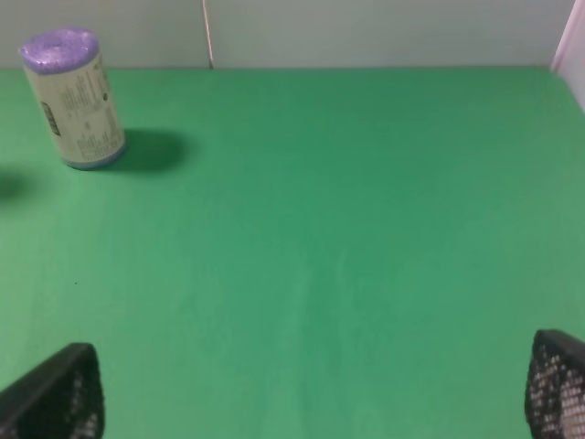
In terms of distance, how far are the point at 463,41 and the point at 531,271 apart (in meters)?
0.30

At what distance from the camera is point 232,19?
593 mm

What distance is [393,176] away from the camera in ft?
1.64

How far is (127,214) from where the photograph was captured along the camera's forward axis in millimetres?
467

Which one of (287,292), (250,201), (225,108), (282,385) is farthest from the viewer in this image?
(225,108)

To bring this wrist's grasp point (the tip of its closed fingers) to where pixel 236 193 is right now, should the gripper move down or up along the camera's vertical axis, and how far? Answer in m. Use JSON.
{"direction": "up", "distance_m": 0.057}

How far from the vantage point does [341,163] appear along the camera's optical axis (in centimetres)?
51.2

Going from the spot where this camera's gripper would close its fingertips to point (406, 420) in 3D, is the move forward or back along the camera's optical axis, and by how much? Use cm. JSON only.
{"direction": "forward", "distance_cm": 22.2}

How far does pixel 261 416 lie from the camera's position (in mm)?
343

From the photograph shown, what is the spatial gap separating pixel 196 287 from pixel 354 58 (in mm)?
349

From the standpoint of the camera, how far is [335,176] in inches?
19.69

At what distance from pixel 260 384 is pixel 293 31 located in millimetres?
398

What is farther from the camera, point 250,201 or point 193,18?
point 193,18

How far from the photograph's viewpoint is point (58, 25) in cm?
59.3

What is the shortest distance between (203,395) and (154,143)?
27.1 centimetres

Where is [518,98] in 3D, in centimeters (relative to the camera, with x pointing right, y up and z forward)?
(24.1, 13.2, 58.7)

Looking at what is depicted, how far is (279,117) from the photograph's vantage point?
563mm

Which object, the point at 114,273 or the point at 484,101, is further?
the point at 484,101

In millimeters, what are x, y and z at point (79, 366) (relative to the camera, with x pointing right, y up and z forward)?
(-39, -27, 104)

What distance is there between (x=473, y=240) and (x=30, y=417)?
15.96 inches

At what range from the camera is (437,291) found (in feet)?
1.34

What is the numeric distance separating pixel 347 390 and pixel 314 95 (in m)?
0.34

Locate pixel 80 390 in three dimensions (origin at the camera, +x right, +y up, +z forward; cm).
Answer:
(-3.9, -3.1, 10.4)

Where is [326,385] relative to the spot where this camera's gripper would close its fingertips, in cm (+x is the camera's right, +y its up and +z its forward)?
(1.9, -7.4, 23.7)

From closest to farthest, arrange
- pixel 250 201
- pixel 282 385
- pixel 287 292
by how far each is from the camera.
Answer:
pixel 282 385 → pixel 287 292 → pixel 250 201

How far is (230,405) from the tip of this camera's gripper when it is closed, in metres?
0.25

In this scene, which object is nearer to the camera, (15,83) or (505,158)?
(505,158)
